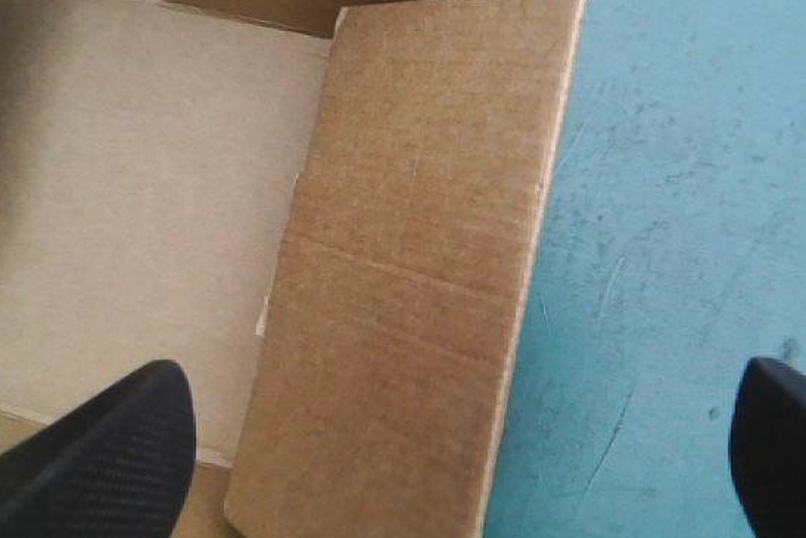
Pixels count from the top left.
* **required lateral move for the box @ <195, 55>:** left
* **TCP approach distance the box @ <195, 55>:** 206 millimeters
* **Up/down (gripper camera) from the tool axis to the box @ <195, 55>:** up
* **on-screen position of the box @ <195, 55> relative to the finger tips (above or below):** above
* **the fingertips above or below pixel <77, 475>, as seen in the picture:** above
